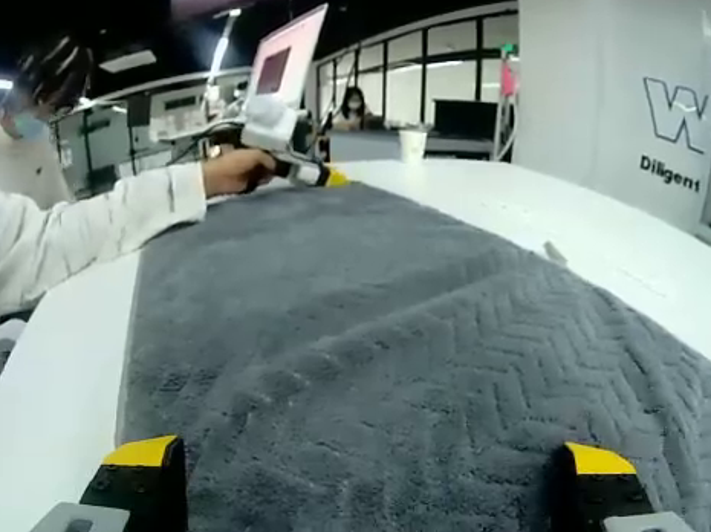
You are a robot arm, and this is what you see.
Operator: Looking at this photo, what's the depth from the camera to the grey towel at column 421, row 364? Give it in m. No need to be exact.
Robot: It's 0.15 metres away.
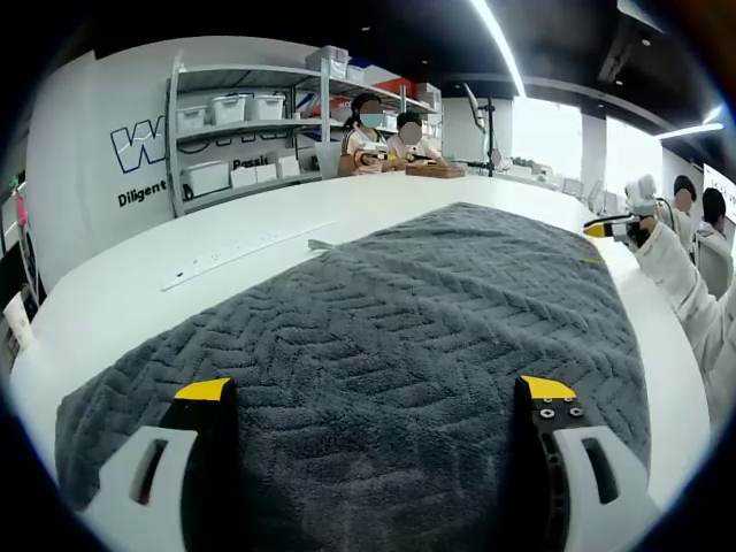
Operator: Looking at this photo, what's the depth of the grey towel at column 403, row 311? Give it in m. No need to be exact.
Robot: It's 0.17 metres away.
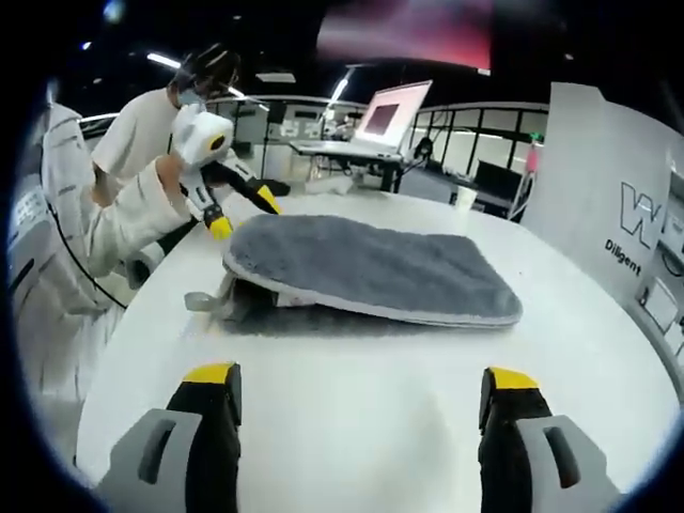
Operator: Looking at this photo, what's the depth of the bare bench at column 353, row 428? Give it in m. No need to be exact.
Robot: It's 0.12 metres away.
